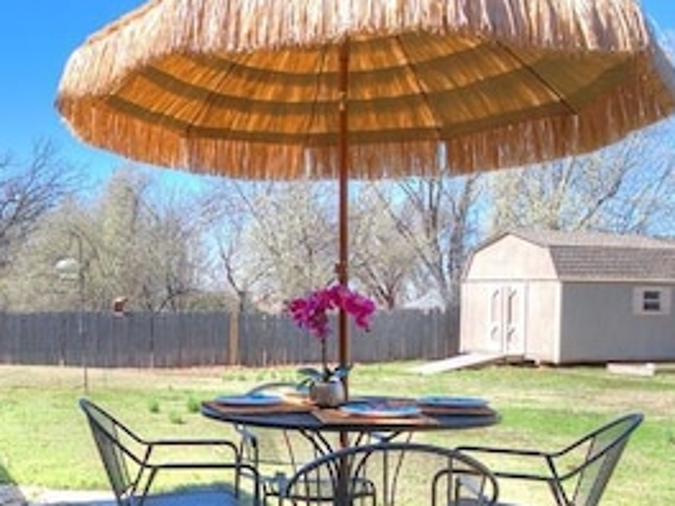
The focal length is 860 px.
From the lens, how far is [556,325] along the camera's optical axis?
751 inches

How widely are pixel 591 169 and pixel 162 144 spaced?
78.1 feet

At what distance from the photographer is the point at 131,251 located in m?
26.6

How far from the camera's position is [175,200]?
88.6ft

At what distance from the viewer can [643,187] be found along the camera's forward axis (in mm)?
26847

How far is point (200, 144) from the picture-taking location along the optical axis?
409 centimetres

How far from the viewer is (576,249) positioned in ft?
64.7

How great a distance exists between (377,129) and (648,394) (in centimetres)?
1037

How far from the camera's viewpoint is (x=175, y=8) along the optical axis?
2.63 metres

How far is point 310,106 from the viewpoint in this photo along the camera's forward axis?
405cm

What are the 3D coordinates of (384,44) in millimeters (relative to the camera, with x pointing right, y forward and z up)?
(159, 3623, 816)

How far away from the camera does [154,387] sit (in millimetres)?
13370

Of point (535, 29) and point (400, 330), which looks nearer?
point (535, 29)

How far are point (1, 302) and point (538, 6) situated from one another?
27965mm

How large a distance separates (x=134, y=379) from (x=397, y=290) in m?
13.9

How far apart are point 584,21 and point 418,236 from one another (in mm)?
24776

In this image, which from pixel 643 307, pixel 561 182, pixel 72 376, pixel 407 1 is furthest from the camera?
pixel 561 182

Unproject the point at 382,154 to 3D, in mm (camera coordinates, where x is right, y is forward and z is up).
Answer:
(183, 4261, 455)

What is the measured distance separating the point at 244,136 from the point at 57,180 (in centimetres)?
2543

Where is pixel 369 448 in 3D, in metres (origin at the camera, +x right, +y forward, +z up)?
(0.08, 2.39, -0.54)

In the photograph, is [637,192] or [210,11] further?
[637,192]

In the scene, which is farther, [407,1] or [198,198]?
[198,198]

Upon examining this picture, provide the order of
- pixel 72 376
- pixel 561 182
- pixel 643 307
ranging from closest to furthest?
pixel 72 376
pixel 643 307
pixel 561 182
